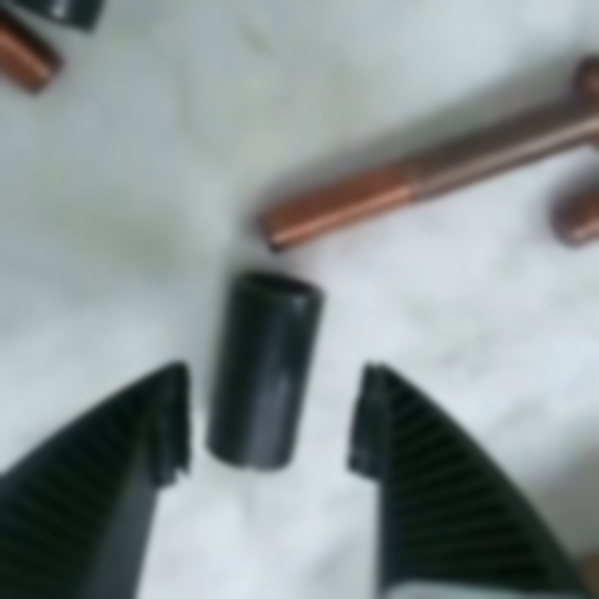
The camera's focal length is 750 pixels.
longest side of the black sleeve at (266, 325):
4 cm
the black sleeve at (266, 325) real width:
2 cm
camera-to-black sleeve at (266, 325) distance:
14 cm
